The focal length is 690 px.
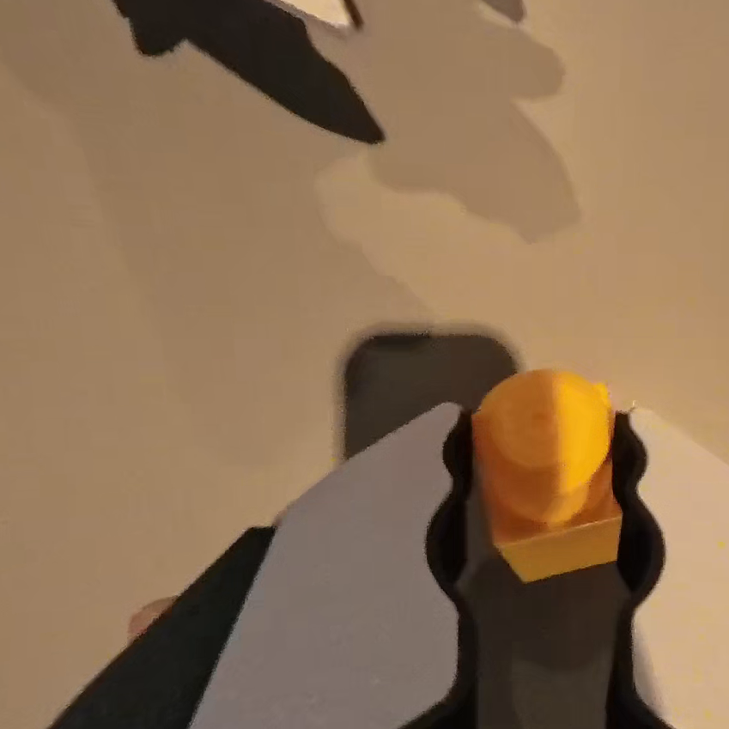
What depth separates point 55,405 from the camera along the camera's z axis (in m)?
0.219

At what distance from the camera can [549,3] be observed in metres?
0.212

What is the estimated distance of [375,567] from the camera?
0.088 meters

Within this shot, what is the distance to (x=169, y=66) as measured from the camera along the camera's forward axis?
0.773 feet

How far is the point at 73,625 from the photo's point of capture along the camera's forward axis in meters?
0.203

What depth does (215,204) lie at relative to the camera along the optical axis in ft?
0.729

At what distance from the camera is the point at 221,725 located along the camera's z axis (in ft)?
0.229

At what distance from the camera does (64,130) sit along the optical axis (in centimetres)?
23.8

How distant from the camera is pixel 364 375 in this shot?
0.655 ft
